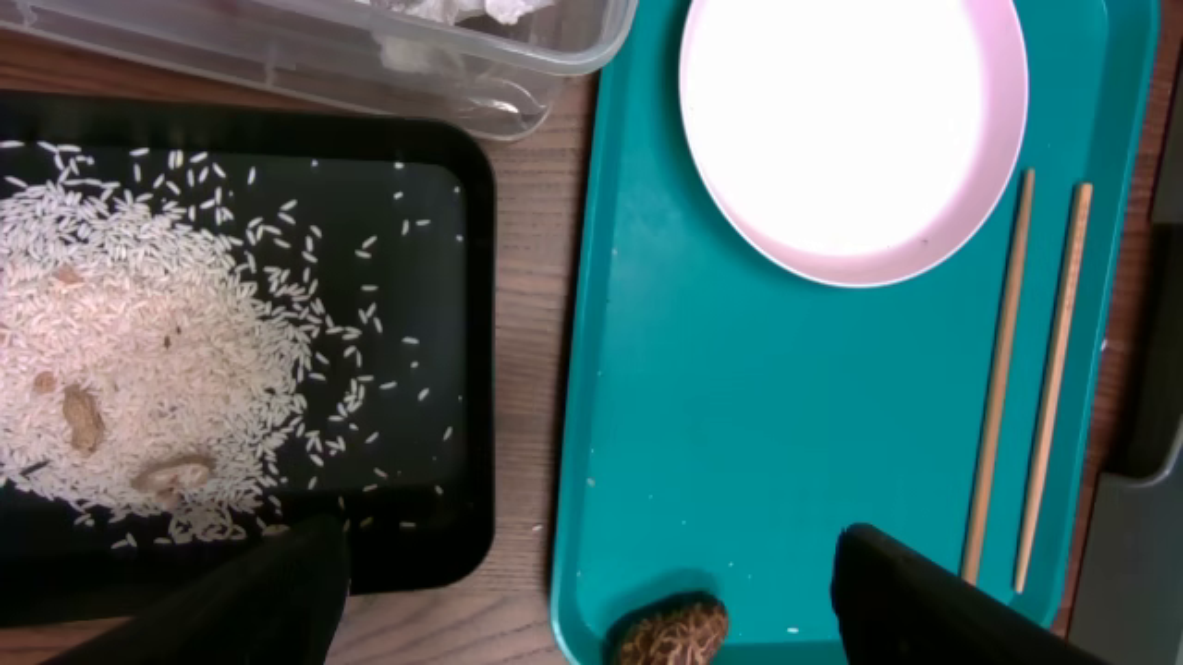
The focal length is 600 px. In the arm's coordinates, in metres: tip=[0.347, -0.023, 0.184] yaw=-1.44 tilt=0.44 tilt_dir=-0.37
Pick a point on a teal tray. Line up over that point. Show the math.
Teal tray: pixel (779, 394)
Where the gripper would land: (500, 375)
Gap right in the picture ≈ 0.143 m
Gap up in the picture ≈ -0.013 m
Picture right, in the arm's axes = (cos(yaw), sin(yaw)) = (cos(-1.44), sin(-1.44)) = (0.130, -0.991)
Picture up, in the arm's axes = (-sin(yaw), cos(yaw)) = (0.991, 0.130)
Move = gap right × picture right + gap up × picture up = 0.143 × (0.130, -0.991) + (-0.013) × (0.991, 0.130) = (0.006, -0.143) m
Goal = tip + move = (0.347, -0.023) + (0.006, -0.143) = (0.353, -0.166) m
Length of the move = √(0.006² + (-0.143)²) = 0.143 m
Already lined up (within 0.02 m)? 0.143 ≥ 0.02, so no
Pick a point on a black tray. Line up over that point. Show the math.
Black tray: pixel (322, 157)
Where the gripper would land: (500, 375)
Gap right in the picture ≈ -0.075 m
Gap up in the picture ≈ 0.095 m
Picture right, in the arm's axes = (cos(yaw), sin(yaw)) = (cos(-1.44), sin(-1.44)) = (0.130, -0.991)
Picture up, in the arm's axes = (-sin(yaw), cos(yaw)) = (0.991, 0.130)
Move = gap right × picture right + gap up × picture up = -0.075 × (0.130, -0.991) + 0.095 × (0.991, 0.130) = (0.084, 0.087) m
Goal = tip + move = (0.347, -0.023) + (0.084, 0.087) = (0.431, 0.064) m
Length of the move = √(0.084² + 0.087²) = 0.121 m
Already lined up (within 0.02 m)? 0.121 ≥ 0.02, so no
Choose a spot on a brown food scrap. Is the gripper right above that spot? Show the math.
Brown food scrap: pixel (80, 407)
Where the gripper would land: (500, 375)
Gap right in the picture ≈ -0.168 m
Gap up in the picture ≈ -0.009 m
Picture right, in the arm's axes = (cos(yaw), sin(yaw)) = (cos(-1.44), sin(-1.44)) = (0.130, -0.991)
Picture up, in the arm's axes = (-sin(yaw), cos(yaw)) = (0.991, 0.130)
Move = gap right × picture right + gap up × picture up = -0.168 × (0.130, -0.991) + (-0.009) × (0.991, 0.130) = (-0.031, 0.165) m
Goal = tip + move = (0.347, -0.023) + (-0.031, 0.165) = (0.316, 0.142) m
Length of the move = √((-0.031)² + 0.165²) = 0.168 m
Lined up (within 0.02 m)? 0.168 ≥ 0.02, so no
